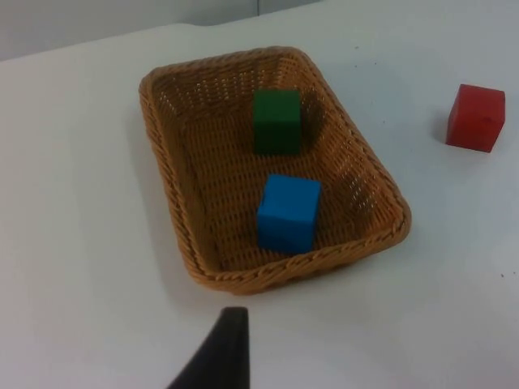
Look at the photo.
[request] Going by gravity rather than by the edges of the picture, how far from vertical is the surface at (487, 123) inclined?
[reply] 0 degrees
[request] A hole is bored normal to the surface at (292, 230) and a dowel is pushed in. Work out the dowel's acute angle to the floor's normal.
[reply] 89 degrees
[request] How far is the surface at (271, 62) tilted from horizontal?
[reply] 76 degrees
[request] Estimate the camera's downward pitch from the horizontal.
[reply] 49 degrees
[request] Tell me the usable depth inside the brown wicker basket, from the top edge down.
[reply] 5.5cm
